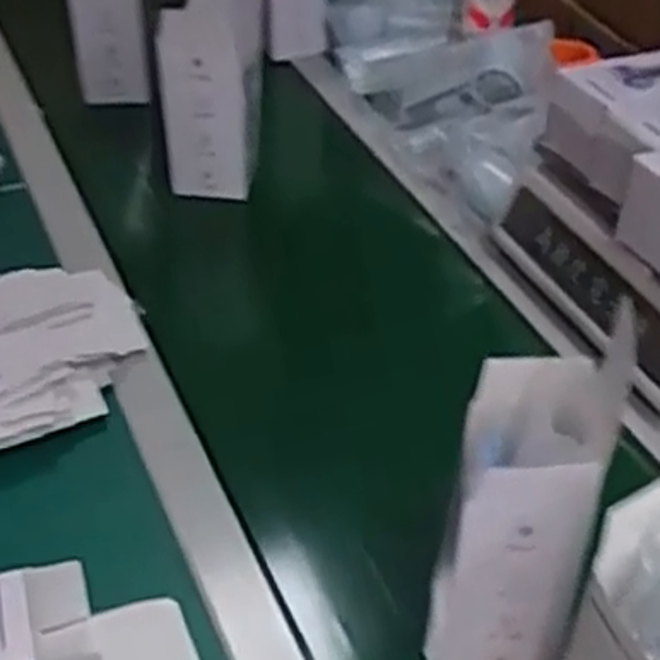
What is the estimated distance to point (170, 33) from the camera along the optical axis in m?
0.993

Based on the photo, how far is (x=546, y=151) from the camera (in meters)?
0.958

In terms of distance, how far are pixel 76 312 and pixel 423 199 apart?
0.404 meters

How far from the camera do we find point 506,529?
573mm

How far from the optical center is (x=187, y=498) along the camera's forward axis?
1016 millimetres

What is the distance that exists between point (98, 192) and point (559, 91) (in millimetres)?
600

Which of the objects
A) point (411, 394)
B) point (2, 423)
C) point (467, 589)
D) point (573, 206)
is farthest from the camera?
point (411, 394)

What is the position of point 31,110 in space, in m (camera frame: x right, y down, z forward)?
(-0.333, -0.245, 1.267)

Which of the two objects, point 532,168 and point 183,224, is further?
point 183,224

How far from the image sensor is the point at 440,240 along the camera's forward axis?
1.185m

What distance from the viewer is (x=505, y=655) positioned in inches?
25.40

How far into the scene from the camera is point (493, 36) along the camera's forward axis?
116.3cm

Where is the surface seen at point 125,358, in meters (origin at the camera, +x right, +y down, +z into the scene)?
(-0.161, 0.022, 0.885)

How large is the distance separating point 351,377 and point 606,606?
70.8 cm

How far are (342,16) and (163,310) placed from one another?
0.422m

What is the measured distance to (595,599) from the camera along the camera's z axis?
21.08 inches

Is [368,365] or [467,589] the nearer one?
[467,589]

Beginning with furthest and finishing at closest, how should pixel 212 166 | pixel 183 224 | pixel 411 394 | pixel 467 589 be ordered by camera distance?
pixel 183 224 > pixel 411 394 > pixel 212 166 > pixel 467 589

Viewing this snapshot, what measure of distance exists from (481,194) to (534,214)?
6.1 centimetres

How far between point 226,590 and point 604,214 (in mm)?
490

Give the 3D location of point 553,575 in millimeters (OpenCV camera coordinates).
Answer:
(122, 134, 603)

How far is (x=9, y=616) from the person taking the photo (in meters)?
0.624

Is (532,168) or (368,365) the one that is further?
(368,365)
